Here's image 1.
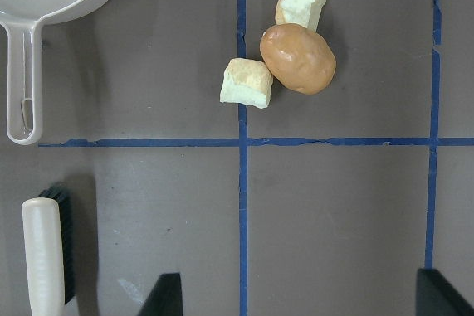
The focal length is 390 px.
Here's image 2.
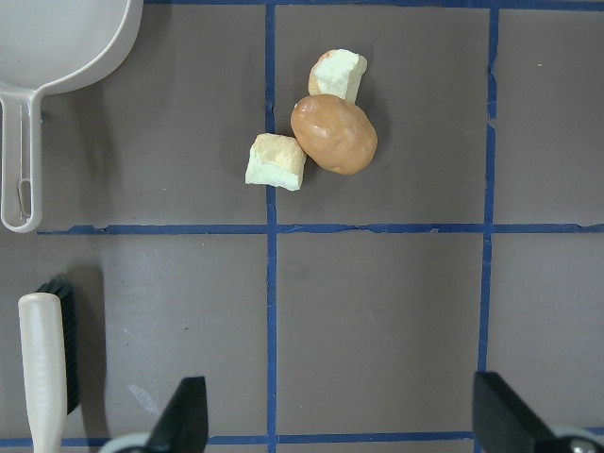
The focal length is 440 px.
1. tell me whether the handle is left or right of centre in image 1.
left
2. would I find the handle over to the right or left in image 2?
left
